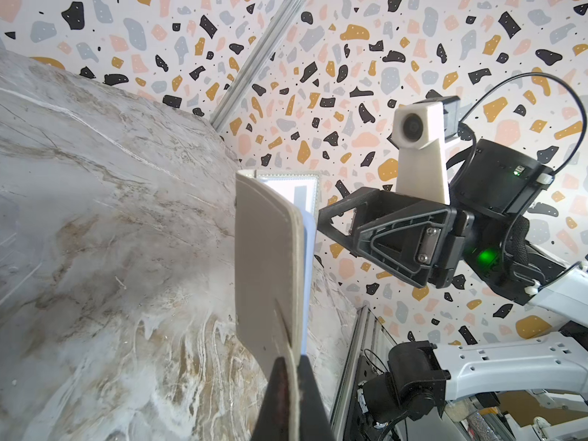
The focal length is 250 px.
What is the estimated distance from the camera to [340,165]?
0.73 m

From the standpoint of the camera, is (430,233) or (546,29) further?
(546,29)

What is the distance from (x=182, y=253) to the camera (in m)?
0.37

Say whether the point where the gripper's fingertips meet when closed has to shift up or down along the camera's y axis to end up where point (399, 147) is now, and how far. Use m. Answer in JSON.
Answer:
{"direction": "up", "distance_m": 0.116}

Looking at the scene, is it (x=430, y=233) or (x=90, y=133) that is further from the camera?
(x=90, y=133)

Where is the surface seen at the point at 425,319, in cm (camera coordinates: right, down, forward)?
(37.6, 26.6, 70.5)

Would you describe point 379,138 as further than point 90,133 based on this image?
Yes

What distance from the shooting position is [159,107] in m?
0.60

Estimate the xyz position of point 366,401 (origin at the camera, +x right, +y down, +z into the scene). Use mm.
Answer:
(127, 296, 424)

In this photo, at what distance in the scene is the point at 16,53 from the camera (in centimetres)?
40.2

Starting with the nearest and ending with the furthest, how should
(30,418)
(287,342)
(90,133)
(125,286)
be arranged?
1. (287,342)
2. (30,418)
3. (125,286)
4. (90,133)

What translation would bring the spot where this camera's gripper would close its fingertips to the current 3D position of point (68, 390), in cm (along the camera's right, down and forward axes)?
(-18.0, 7.3, 9.8)

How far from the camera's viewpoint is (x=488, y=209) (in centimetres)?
25.0

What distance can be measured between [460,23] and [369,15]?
0.695 feet

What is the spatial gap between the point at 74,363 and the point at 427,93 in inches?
31.26

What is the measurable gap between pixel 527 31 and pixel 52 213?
0.91 metres

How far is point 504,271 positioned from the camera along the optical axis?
0.27 metres

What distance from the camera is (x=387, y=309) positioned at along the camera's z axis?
2.412 feet

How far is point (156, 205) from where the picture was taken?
0.39m

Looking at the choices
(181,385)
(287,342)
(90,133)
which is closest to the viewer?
(287,342)

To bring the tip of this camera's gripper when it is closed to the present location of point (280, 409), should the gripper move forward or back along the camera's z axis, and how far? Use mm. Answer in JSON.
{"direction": "back", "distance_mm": 26}

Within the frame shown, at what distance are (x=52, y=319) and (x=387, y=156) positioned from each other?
0.72 metres

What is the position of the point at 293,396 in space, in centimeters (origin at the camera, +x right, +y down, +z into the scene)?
(0.0, 4.7, 7.0)

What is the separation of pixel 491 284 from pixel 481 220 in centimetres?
7.2

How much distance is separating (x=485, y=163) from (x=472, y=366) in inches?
11.99

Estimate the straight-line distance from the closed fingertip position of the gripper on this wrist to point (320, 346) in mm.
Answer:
410

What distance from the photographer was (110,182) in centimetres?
35.4
